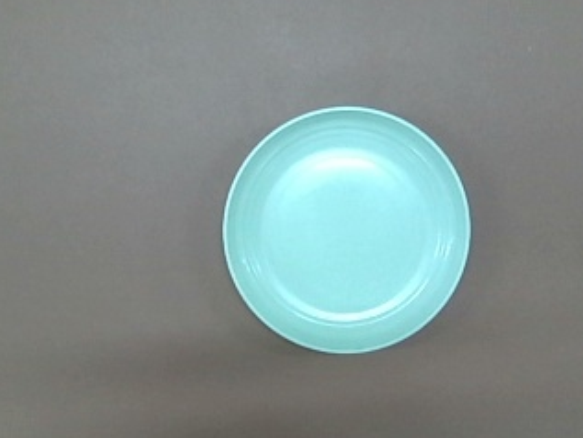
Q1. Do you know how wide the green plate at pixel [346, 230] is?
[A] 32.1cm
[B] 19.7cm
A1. [B]

